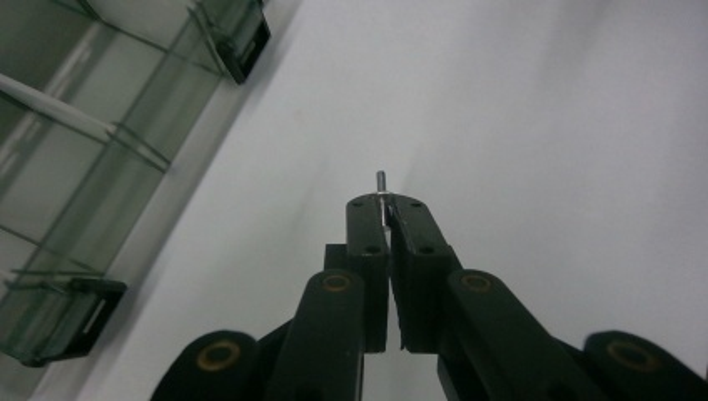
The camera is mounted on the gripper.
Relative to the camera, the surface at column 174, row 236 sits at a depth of 5.6 inches.
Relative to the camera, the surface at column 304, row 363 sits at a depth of 2.0 inches.
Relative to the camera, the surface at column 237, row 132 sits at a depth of 6.0 inches.
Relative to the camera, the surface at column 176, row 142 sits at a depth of 5.6 inches.
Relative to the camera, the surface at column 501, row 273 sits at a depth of 5.8 inches.
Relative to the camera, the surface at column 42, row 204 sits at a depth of 5.5 inches.
